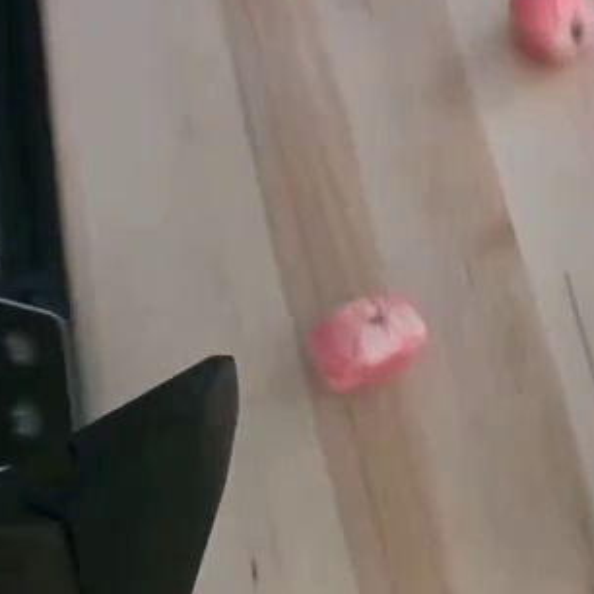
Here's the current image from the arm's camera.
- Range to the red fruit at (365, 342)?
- The depth is 6.9 inches.
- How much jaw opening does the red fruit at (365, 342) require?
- Around 1.3 inches, I'd say.
